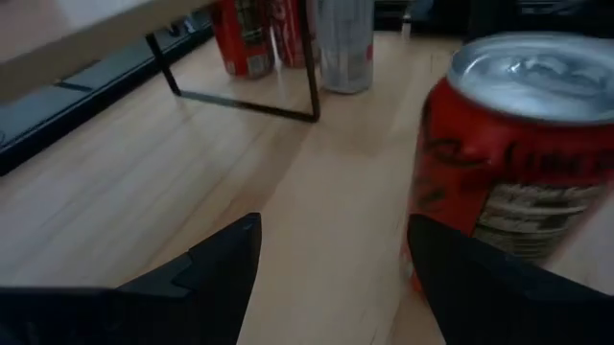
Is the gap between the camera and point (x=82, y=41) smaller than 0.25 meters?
Yes
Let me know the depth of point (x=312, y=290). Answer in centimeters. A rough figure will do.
18 centimeters
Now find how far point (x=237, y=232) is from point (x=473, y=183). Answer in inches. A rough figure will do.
3 inches
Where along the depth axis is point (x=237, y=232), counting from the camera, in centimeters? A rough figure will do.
9 centimeters
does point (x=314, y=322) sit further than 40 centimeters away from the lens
No
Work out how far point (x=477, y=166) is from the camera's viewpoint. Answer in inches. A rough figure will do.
4 inches
